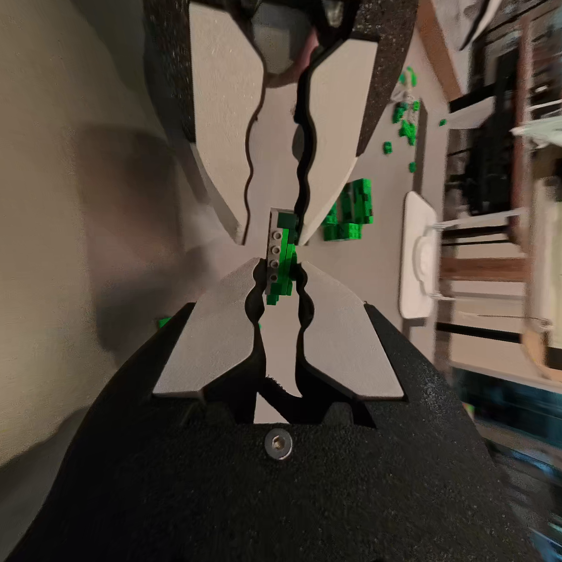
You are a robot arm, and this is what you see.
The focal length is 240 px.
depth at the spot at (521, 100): 1278 millimetres
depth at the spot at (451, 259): 2187 millimetres
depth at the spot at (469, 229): 1665 millimetres
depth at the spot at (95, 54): 125 millimetres
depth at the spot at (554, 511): 3092 millimetres
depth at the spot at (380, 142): 340 millimetres
